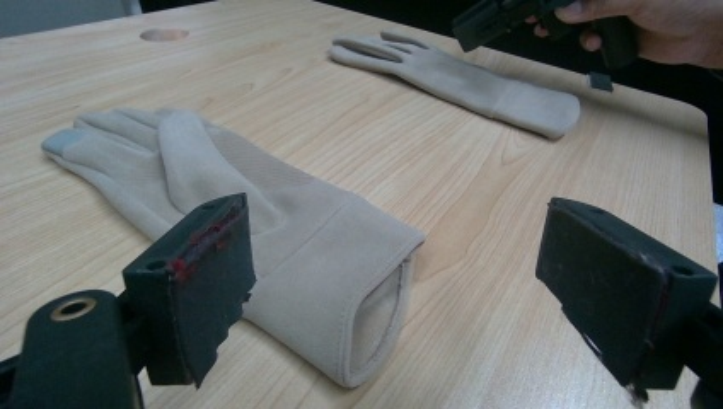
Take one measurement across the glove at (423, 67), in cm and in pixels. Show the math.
Real size ≈ 25.3 cm
Endpoints: (336, 37), (576, 122)
Size in pixels = √((576 - 336)² + (122 - 37)²) = 255 px
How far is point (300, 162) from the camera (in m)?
0.244
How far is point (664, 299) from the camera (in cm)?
6.3
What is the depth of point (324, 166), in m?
0.243
